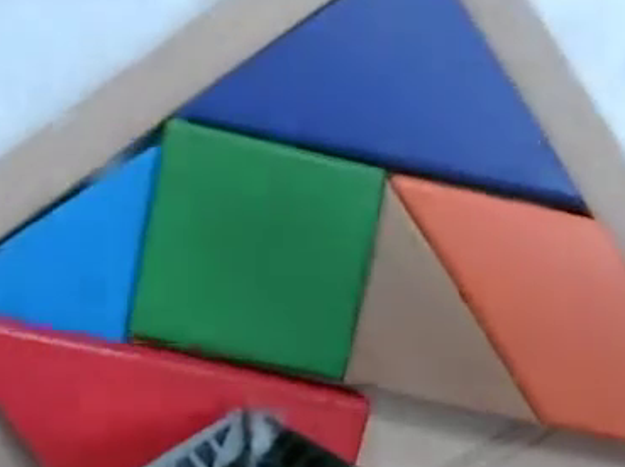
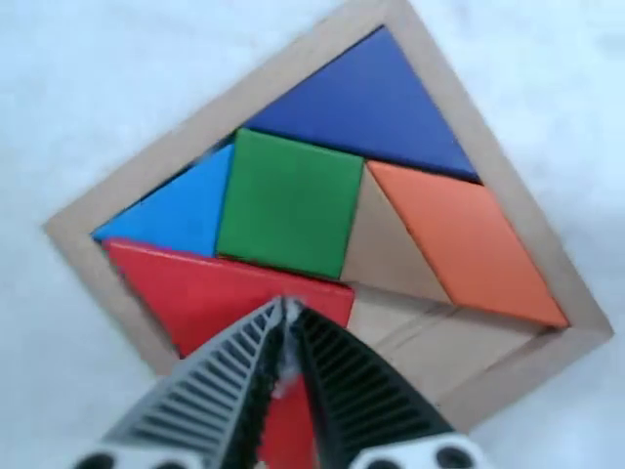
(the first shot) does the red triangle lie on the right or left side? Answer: Left.
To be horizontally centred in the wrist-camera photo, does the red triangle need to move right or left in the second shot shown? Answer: Right.
